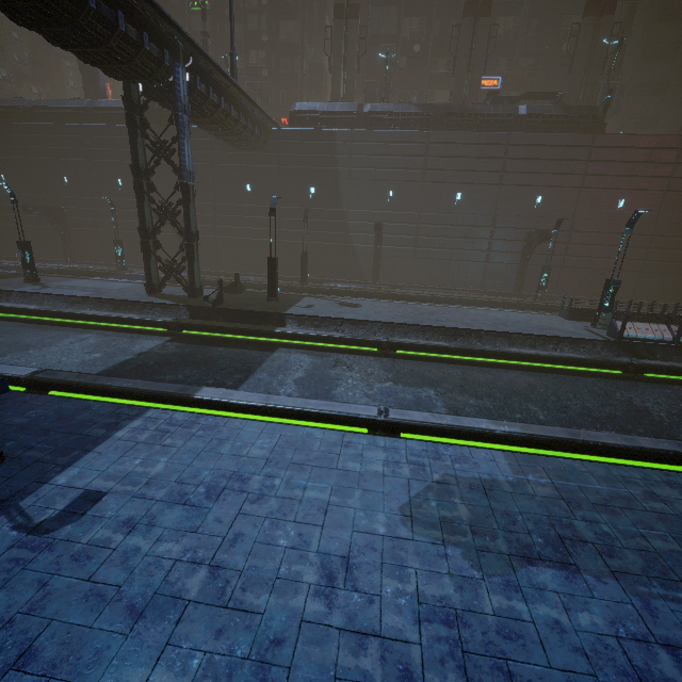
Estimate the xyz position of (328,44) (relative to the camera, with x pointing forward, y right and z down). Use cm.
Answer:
(4031, -145, -3508)

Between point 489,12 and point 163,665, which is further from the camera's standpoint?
point 489,12

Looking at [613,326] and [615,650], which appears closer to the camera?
[615,650]

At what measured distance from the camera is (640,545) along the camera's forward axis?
188 inches

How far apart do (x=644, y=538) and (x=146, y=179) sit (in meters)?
22.9

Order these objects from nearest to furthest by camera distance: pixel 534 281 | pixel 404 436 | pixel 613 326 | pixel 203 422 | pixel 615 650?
pixel 615 650
pixel 203 422
pixel 404 436
pixel 613 326
pixel 534 281

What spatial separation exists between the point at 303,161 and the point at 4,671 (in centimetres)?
3099

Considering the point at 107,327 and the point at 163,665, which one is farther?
the point at 107,327

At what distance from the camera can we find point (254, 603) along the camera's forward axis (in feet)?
12.3

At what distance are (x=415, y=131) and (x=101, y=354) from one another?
86.2ft

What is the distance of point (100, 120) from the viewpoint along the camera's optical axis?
30.1 m

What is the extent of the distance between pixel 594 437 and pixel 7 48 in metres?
83.5

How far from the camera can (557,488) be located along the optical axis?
580 centimetres

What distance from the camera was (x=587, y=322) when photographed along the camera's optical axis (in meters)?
18.8

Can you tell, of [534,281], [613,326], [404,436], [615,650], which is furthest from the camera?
[534,281]

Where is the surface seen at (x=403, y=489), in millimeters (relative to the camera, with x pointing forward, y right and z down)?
(5582, 1020, 2433)

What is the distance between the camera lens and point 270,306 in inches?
724

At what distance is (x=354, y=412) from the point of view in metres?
8.62

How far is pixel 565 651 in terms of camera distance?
11.4 feet

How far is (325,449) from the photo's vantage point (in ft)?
21.4

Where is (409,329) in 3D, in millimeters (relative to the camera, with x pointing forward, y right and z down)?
(16328, 3291, -536)

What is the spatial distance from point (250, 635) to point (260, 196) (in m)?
31.3

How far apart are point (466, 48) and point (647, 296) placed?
25328 mm
